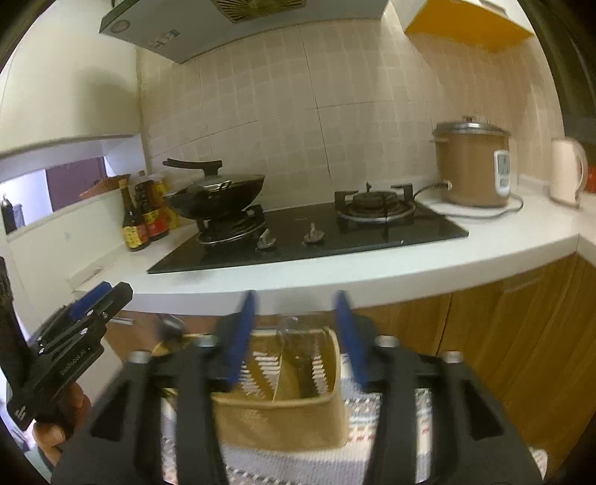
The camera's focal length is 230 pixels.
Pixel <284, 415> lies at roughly 5.5 inches from the camera.
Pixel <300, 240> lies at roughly 19.4 inches from the camera.
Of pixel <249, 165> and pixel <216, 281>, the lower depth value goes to pixel <216, 281>.
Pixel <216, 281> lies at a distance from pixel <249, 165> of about 23.7 inches.
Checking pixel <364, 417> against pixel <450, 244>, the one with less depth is pixel <364, 417>.
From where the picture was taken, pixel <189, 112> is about 31.2 inches away.
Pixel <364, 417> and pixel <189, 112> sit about 43.6 inches from each other.
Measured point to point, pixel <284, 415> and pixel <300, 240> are 14.9 inches apart.
